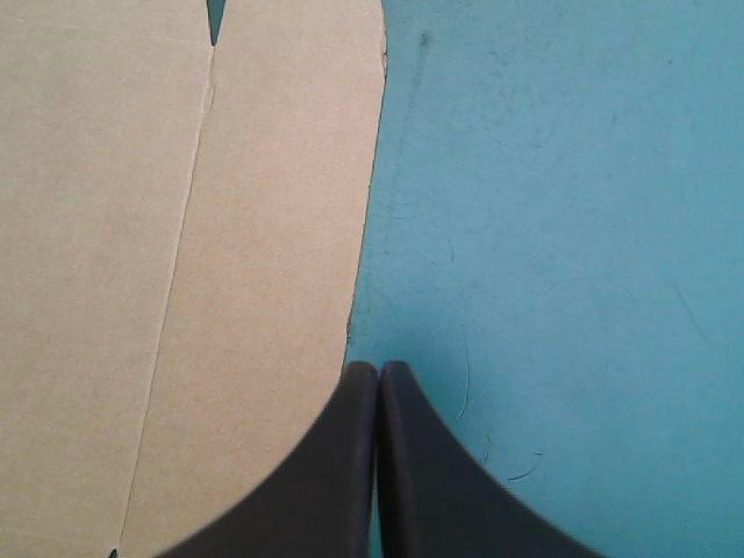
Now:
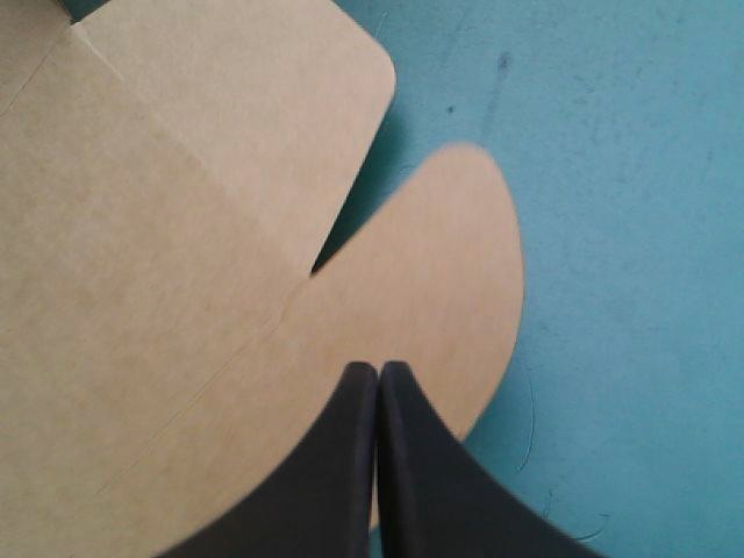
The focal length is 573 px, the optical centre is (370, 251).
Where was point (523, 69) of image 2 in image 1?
[443, 46]
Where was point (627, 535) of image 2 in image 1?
[559, 470]
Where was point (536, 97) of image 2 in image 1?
[456, 71]
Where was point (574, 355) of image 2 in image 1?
[503, 308]
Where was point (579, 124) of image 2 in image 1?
[497, 96]
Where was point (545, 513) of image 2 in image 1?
[484, 457]
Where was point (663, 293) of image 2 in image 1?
[579, 246]
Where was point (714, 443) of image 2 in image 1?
[631, 379]
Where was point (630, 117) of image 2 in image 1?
[542, 88]
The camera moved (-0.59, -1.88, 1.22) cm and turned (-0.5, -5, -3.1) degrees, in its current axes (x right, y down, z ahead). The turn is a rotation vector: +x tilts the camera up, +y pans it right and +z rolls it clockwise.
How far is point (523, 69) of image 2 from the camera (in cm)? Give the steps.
Match in image 1: (443, 46)
Lens distortion: small
Without the rotation = (443, 46) rotated by (0.5, 5, 3.1) degrees = (506, 43)
Shift in y = 43 - 69 = -26 px
Pixels from centre = 43 - 251 = -208 px
Depth = (focal length * move down - pixels from centre * move ahead) / shift = (573 * (-1.88) - (-208) * 1.22) / (-26) = (-1077.24 - (-253.76)) / (-26) = -823.48 / (-26) = 31.7 cm
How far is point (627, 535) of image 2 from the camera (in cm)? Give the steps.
Match in image 1: (559, 470)
Lens distortion: small
Without the rotation = (559, 470) rotated by (0.5, 5, 3.1) degrees = (603, 483)
Shift in y = 483 - 535 = -52 px
Pixels from centre = 483 - 251 = 232 px
Depth = (focal length * move down - pixels from centre * move ahead) / shift = (573 * (-1.88) - 232 * 1.22) / (-52) = (-1077.24 - 283.04) / (-52) = -1360.28 / (-52) = 26.2 cm
